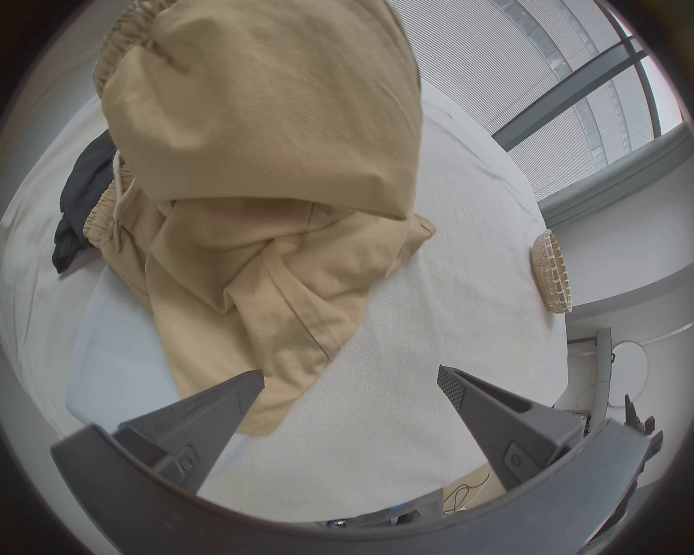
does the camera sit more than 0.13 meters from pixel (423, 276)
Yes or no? yes
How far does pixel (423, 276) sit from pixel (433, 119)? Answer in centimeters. I'd say 49.5 centimeters.
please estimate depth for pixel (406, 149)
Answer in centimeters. I'd say 6.9 centimeters.
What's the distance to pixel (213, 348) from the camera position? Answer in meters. 0.093 meters or so.
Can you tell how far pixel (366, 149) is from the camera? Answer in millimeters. The camera is 62 millimeters from pixel (366, 149).
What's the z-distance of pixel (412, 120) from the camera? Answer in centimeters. 6.6 centimeters, roughly.
